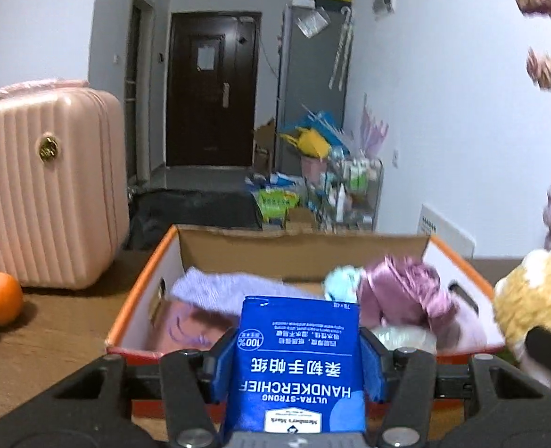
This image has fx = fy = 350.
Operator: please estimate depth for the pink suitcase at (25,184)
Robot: ~0.317 meters
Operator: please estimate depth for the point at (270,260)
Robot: ~0.430 meters
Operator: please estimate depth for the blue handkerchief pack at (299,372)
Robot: ~0.119 meters
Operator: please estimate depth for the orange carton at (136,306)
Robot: ~0.258 meters
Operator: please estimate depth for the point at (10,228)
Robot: ~0.331 meters
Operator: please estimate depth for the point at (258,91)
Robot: ~4.380 meters
